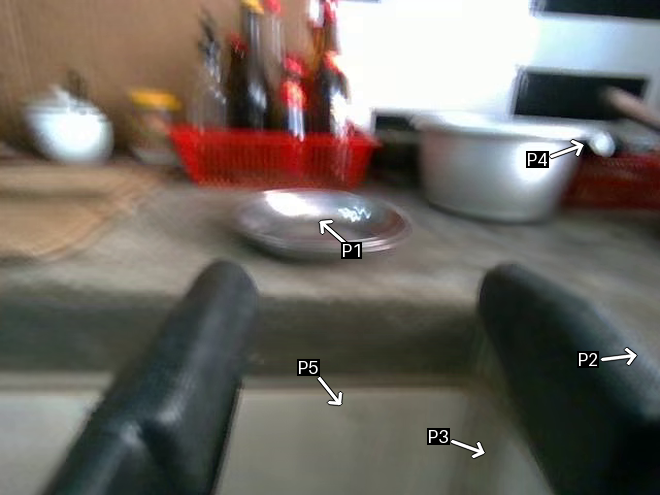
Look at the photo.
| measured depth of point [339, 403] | 0.37m |
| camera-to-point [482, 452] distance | 0.40m |
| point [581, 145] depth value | 0.53m |
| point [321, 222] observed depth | 0.50m |
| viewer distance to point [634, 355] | 0.06m |
